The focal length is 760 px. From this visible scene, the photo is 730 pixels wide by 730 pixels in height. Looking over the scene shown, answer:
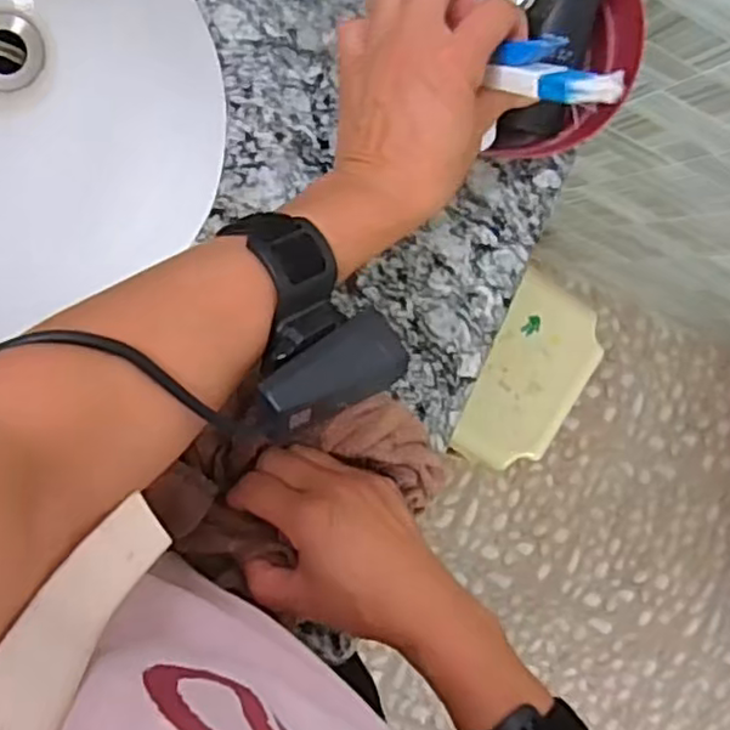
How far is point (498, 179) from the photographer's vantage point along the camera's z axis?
1.605 feet

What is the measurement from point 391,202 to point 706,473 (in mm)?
1384

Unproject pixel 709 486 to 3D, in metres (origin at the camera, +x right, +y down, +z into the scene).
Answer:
(0.642, 0.220, 1.575)

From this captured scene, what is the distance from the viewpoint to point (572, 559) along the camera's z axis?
148.8cm

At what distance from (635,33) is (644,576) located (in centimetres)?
128.2

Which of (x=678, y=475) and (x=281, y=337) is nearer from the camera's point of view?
(x=281, y=337)

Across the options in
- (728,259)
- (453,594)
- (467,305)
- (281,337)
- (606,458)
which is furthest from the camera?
(606,458)

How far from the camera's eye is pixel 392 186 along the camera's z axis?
1.183 feet

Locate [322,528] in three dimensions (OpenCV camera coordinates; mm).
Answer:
(-24, 83, 402)

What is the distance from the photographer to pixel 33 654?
21.6cm

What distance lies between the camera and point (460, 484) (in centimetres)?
141.1

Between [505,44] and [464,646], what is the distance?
29.7 centimetres

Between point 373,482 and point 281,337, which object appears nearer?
point 281,337

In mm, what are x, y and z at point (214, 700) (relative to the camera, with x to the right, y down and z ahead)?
(-48, 102, 241)

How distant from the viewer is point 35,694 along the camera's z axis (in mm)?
202

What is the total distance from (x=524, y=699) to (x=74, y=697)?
24.7cm

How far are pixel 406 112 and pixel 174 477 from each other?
0.232 meters

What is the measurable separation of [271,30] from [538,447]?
0.862 m

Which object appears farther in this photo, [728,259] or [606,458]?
[606,458]

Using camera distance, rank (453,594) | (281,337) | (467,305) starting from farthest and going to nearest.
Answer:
(467,305)
(453,594)
(281,337)

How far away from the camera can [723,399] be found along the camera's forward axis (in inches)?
61.78

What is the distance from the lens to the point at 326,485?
0.414 meters

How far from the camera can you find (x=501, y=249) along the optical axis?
1.623 ft
